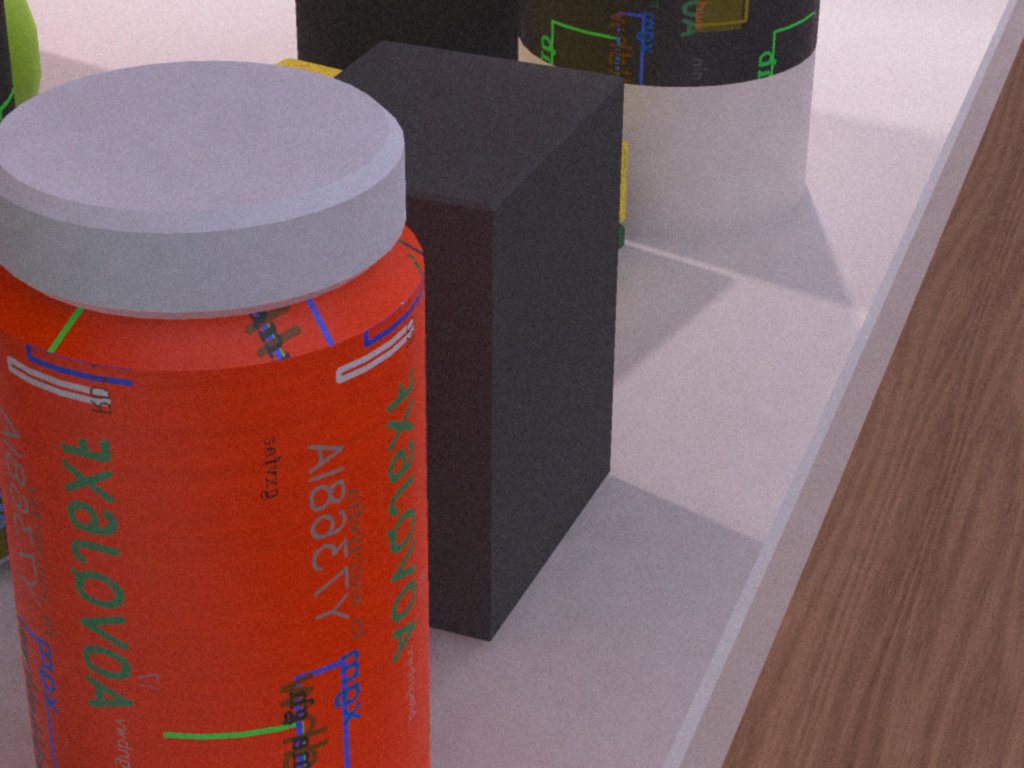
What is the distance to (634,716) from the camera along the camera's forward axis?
1.202 ft

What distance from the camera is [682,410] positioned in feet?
1.504

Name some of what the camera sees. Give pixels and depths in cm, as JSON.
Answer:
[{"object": "jar", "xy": [214, 422], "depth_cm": 27.5}]

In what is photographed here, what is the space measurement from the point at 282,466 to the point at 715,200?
268 millimetres

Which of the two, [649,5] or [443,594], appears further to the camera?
[649,5]

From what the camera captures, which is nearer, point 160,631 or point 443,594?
point 160,631

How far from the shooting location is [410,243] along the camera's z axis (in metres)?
0.300

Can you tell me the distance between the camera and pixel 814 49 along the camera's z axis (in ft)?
1.764

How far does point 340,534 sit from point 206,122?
0.059 m

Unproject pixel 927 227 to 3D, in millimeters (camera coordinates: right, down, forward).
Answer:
(110, -41, 567)

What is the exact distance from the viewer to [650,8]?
505 mm

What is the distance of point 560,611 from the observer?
39.3cm

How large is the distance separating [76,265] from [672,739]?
0.471ft

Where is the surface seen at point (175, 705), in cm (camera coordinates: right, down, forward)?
(-4.7, 4.4, 29.7)

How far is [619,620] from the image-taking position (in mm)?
391

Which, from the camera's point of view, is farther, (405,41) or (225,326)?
(405,41)

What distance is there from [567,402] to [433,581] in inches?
1.71

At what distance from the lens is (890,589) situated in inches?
71.84
